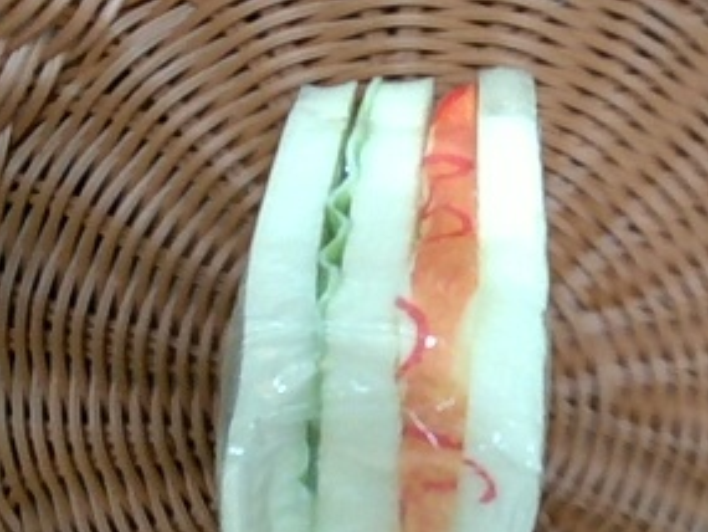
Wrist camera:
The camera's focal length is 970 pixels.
(1) quick q: point <401, 31> farther from cam than point <289, 244>? (yes/no)
Solution: yes
(2) How far apart are point <401, 31> and point <547, 478> in real space, point to point? A rough figure will do.
Solution: approximately 111 mm
(3) Give me the range from the camera to point <286, 515>. A rough figure will do.
Solution: approximately 145 mm
(4) Point <547, 478> and point <247, 508>: which of them is farther from the lens?
Solution: point <547, 478>
(5) Between point <247, 508> and point <274, 254>, how far is it? A rough figure will do.
Solution: approximately 44 mm
(6) Of point <274, 254> and point <602, 75>, which has the smaller depth?
Solution: point <274, 254>
(7) how far point <289, 244> from point <286, 515>
A rough figure will do.
Solution: approximately 47 mm
